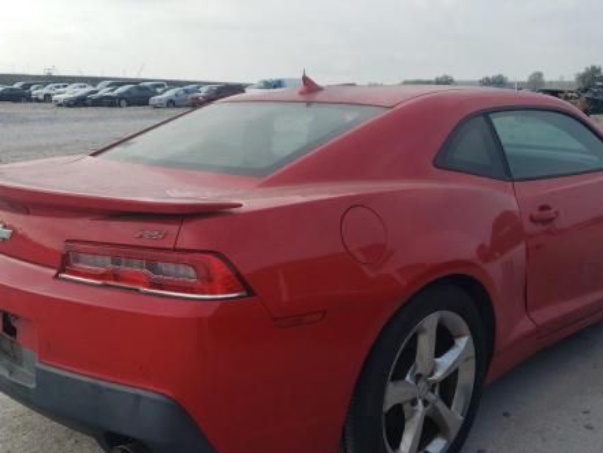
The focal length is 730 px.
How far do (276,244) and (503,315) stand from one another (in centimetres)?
125

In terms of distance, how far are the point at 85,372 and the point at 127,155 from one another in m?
1.28

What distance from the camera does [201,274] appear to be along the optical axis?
196cm

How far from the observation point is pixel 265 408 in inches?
81.6

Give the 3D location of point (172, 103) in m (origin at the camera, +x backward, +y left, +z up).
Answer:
(-41.98, 7.32, 6.99)

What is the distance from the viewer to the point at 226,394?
6.52ft

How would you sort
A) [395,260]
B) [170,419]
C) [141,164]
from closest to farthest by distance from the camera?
[170,419] → [395,260] → [141,164]

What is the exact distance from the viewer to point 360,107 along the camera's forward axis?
2943mm

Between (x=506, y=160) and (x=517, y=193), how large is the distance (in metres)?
0.17

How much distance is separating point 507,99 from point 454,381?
137 centimetres

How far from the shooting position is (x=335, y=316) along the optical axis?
7.05 feet

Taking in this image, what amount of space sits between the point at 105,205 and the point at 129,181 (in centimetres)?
46

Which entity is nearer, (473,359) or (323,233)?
(323,233)

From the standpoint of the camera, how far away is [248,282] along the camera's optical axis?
1.98 meters

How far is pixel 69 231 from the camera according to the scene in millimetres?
2138

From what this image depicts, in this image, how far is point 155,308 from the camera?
1.96 meters

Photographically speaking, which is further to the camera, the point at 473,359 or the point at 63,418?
the point at 473,359

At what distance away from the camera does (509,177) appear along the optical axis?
9.94ft

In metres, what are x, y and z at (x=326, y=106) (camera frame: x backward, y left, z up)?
(-3.07, -0.10, 0.50)

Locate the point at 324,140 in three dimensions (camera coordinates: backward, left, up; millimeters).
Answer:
(-2674, -85, 314)

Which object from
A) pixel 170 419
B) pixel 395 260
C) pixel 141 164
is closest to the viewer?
pixel 170 419

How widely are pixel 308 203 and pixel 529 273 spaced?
1.27 m
